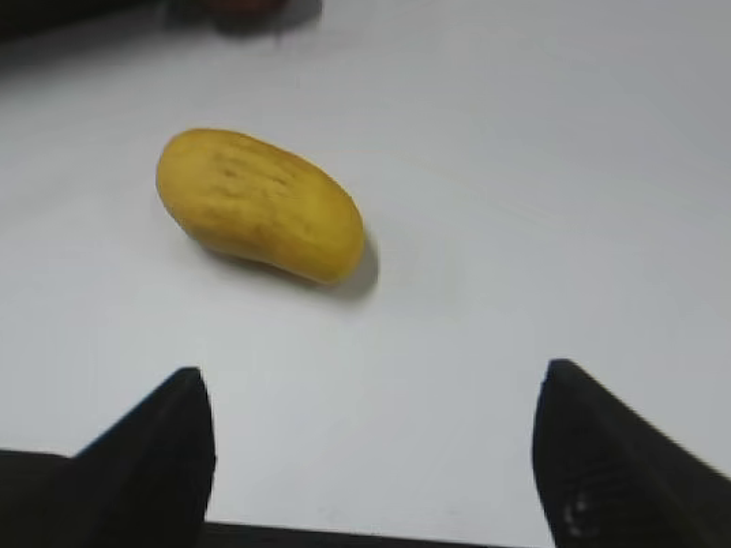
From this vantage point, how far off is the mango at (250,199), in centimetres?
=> 31.6 centimetres from the camera.
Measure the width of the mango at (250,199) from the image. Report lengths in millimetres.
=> I'd put it at 56 millimetres.
